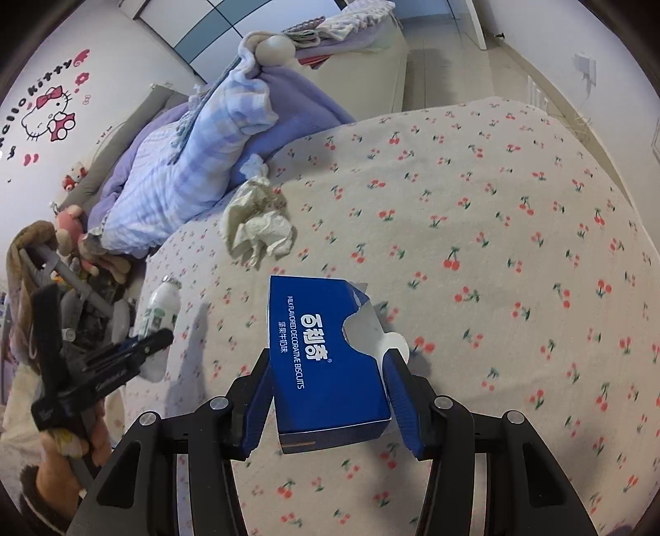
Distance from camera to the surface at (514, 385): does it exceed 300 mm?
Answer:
no
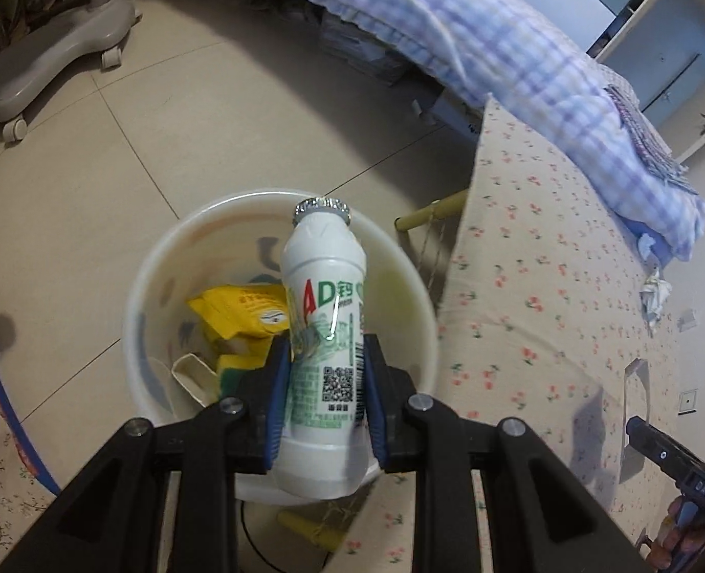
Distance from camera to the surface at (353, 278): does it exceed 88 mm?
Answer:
yes
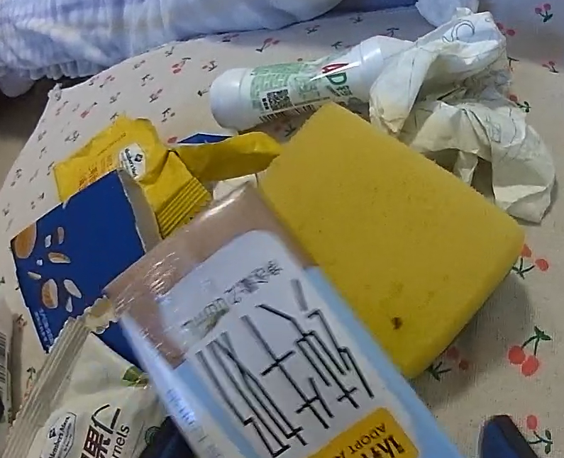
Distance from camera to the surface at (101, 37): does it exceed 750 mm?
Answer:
no
